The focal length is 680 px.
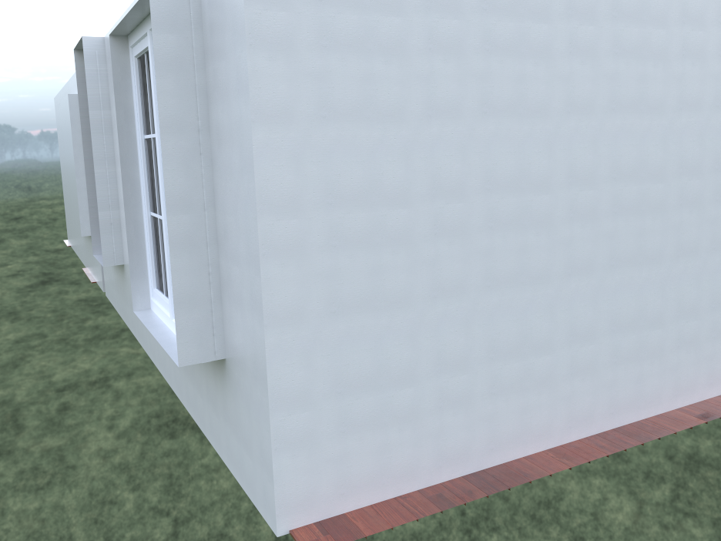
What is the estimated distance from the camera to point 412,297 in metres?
3.52

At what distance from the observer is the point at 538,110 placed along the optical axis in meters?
3.73

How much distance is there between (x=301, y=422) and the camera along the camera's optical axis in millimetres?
3335

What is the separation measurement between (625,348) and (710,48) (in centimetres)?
199

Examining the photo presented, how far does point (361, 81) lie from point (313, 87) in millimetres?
252

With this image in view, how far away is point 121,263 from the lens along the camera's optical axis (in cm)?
709

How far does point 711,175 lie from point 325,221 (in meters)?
2.78

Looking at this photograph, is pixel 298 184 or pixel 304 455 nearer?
pixel 298 184

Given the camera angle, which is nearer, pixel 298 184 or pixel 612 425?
pixel 298 184

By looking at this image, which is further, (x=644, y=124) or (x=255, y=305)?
(x=644, y=124)

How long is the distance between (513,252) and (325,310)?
1.16m

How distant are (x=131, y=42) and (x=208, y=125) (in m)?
1.53

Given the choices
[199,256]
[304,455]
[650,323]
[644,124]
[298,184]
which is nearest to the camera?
[298,184]

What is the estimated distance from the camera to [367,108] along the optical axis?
325 centimetres

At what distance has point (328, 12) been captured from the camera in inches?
121

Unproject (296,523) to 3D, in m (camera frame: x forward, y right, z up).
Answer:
(3.41, -0.31, -1.23)

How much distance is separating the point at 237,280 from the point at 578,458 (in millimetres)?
2199

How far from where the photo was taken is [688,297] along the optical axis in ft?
14.8

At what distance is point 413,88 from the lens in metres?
3.34

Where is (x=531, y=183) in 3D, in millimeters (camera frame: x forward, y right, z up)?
(3780, 953, 486)

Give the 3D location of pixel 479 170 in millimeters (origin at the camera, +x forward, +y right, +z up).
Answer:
(3604, 632, 530)

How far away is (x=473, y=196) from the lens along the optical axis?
11.8 ft

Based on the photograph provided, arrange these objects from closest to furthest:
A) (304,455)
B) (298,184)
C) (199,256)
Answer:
(298,184) < (304,455) < (199,256)
